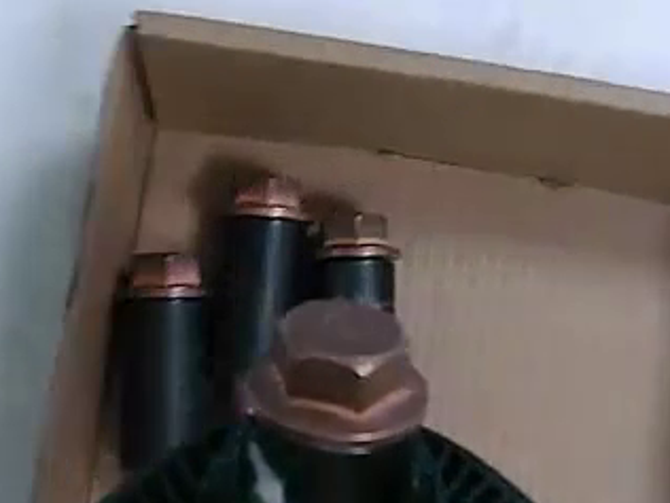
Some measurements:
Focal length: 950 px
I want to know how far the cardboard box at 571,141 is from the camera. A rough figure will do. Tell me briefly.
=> 8 inches.
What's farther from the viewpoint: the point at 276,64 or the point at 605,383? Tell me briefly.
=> That would be the point at 605,383.
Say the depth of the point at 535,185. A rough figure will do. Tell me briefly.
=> Approximately 9 inches.
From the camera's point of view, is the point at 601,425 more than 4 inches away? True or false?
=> true
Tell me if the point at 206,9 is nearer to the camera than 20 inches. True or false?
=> true
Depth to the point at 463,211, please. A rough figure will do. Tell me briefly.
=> About 9 inches.
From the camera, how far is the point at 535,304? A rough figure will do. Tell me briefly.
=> Close to 9 inches.
